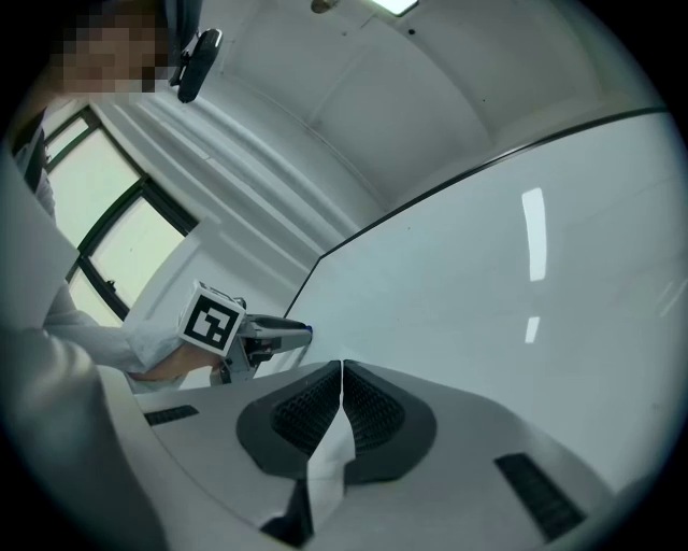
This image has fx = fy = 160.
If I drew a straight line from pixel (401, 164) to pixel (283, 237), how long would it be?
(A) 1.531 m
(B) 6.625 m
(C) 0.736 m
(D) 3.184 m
A
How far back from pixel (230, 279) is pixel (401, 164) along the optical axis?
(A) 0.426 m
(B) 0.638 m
B
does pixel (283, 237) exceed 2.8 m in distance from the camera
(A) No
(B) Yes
A
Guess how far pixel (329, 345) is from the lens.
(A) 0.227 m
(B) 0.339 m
A
